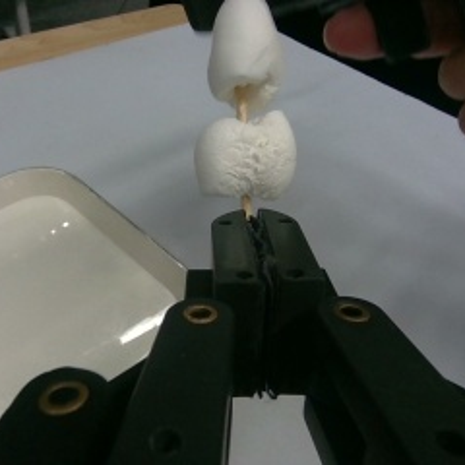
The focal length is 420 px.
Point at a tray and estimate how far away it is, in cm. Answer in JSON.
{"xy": [12, 285], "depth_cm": 22.6}
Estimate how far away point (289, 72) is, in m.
0.45
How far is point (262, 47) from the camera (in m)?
0.11
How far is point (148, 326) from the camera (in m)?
0.22
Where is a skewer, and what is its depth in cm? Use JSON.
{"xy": [243, 101], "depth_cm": 11.0}
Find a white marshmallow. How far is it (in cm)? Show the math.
Location: (243, 150)
Endpoints: (245, 123), (245, 192)
Apparent span = 192 - 123 = 69 px
Real span ≈ 1.7 cm
Distance from the camera = focal length × real span / apparent span = 420 × 1.7 / 69 = 10.3 cm
